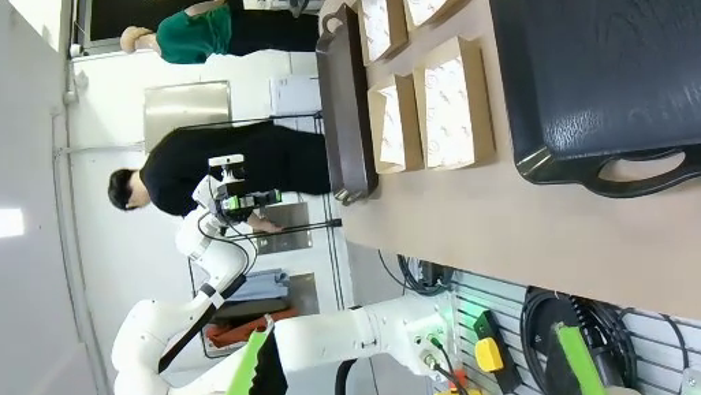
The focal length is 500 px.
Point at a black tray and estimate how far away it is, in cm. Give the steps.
Location: (339, 47)
Endpoints: (335, 12), (356, 199)
Span in pixels = √((356 - 335)² + (199 - 12)²) = 188 px
True span ≈ 39.8 cm
Depth = focal length · true span / span in pixels = 500 · 39.8 / 188 = 105.9 cm
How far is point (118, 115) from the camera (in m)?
3.56
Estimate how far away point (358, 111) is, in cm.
91.4
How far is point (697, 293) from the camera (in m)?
0.31
